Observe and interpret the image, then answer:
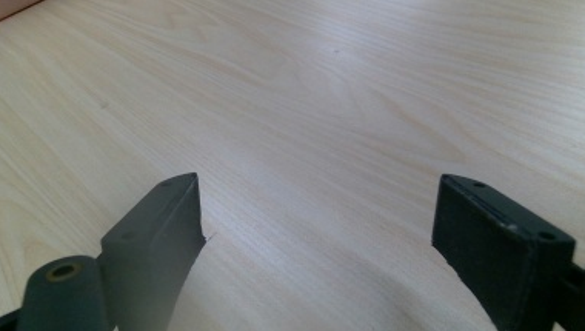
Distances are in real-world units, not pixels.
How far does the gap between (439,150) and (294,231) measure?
0.282 ft

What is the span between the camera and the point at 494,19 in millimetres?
236

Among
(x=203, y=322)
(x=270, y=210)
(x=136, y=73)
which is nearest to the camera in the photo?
(x=203, y=322)

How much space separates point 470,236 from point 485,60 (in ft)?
0.56

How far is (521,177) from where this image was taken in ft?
0.52

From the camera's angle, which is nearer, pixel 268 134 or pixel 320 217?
pixel 320 217

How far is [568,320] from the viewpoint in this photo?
6.4 centimetres

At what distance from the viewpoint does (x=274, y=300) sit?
136mm

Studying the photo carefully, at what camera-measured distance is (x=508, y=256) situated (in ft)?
0.23

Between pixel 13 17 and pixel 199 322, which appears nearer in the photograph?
pixel 199 322

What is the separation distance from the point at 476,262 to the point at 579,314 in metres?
0.02

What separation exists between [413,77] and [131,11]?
253 millimetres

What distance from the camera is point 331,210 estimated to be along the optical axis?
6.25 inches

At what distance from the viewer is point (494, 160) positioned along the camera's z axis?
166 millimetres

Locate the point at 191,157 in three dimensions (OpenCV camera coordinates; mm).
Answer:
(-57, -4, 188)

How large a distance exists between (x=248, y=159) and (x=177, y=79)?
0.309 feet

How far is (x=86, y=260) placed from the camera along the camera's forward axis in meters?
0.06

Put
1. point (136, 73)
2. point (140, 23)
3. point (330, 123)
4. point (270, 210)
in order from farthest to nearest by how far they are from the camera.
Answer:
point (140, 23), point (136, 73), point (330, 123), point (270, 210)

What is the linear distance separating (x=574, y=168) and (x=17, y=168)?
0.988 feet

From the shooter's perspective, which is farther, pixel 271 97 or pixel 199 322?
pixel 271 97

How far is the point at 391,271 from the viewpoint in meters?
0.14

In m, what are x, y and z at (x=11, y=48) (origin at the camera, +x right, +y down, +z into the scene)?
(-0.245, -0.102, 0.287)

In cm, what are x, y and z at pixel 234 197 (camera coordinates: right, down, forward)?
(-2.9, 1.6, 16.8)
